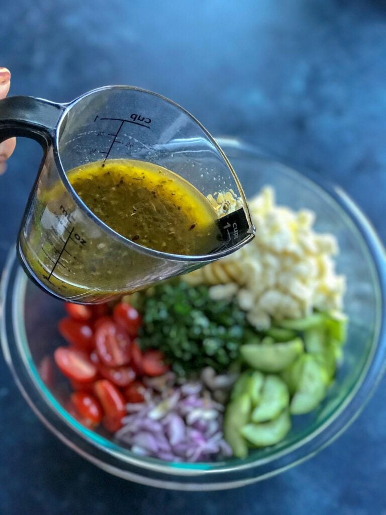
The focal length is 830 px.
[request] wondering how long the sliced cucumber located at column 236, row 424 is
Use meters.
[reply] 0.042 m
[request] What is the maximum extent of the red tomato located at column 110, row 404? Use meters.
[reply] 0.036 m
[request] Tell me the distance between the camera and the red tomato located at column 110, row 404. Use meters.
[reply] 0.569 m
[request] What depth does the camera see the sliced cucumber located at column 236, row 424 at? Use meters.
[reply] 0.567 m
